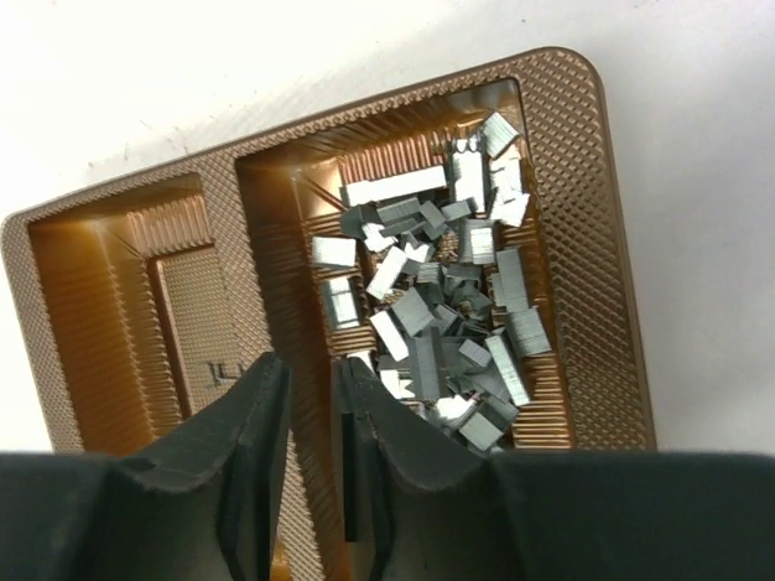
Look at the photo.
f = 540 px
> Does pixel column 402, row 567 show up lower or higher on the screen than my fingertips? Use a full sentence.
In the picture, pixel column 402, row 567 appears lower than the fingertips.
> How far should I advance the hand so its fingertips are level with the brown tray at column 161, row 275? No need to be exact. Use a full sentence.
The along-axis distance from the fingertips to the brown tray at column 161, row 275 works out to 10 cm.
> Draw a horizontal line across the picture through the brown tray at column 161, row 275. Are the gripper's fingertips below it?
Yes.
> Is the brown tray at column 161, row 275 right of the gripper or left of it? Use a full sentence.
To grasp the brown tray at column 161, row 275, the jaws have to slide left.
